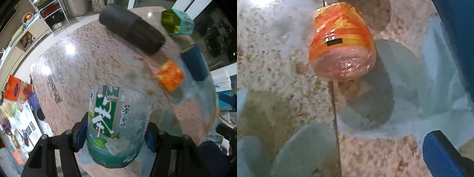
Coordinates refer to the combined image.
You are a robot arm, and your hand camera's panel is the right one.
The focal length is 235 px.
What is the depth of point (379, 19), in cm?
26.2
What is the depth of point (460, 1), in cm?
17.6
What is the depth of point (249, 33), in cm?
31.6
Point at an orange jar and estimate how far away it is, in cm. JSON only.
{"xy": [341, 47], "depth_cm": 19.6}
